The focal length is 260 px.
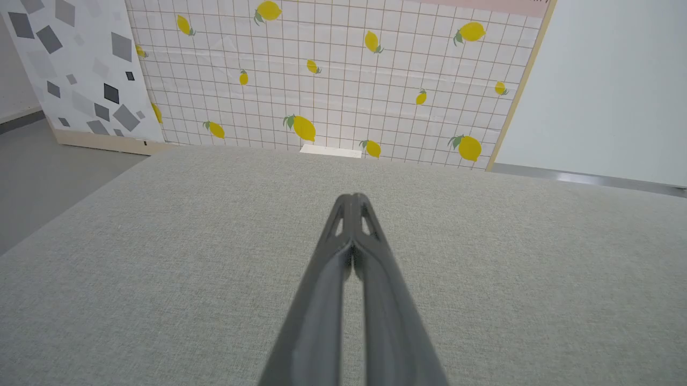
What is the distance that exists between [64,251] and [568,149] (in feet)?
4.92

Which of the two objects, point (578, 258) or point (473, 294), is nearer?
point (473, 294)

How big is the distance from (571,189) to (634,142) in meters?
1.07

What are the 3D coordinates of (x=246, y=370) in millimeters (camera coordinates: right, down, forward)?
(-63, 126, 172)

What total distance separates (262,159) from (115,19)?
0.90 metres

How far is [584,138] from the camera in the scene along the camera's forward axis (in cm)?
104.7

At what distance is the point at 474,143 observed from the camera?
3.010ft

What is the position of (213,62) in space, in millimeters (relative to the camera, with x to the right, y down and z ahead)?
(-427, -407, 882)

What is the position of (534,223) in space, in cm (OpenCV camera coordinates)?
(23.6, 4.9, 31.7)

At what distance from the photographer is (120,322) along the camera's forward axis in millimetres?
192

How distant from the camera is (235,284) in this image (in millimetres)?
224

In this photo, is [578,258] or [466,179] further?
[466,179]

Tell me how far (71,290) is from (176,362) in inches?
4.92

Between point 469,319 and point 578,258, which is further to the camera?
point 578,258

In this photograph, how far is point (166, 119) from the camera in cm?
102.1

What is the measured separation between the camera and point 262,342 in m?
0.19

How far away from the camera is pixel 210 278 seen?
228mm

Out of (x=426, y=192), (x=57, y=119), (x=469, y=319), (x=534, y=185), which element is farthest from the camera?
(x=57, y=119)

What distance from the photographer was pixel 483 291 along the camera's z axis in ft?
0.75

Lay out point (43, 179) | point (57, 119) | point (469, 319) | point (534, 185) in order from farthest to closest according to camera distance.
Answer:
point (57, 119) > point (43, 179) > point (534, 185) > point (469, 319)

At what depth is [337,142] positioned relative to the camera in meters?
0.99

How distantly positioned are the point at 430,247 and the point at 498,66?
769mm

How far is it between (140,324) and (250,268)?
0.286 feet
